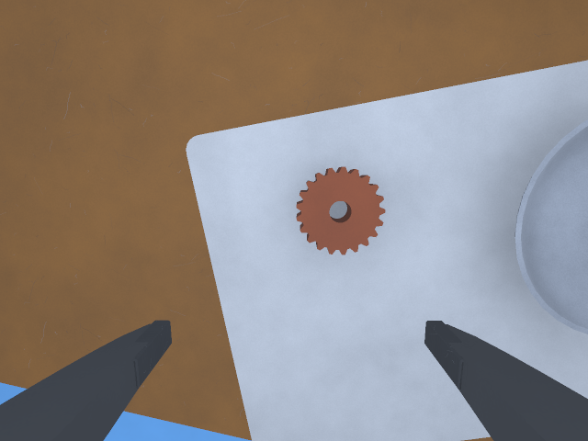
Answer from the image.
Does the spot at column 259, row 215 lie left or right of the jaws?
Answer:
Left.
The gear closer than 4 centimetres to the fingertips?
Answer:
No.
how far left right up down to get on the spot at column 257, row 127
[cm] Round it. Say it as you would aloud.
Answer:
Two centimetres to the left, nine centimetres up.
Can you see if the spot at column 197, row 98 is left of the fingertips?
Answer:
Yes.
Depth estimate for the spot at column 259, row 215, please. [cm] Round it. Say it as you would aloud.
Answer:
Nineteen centimetres.
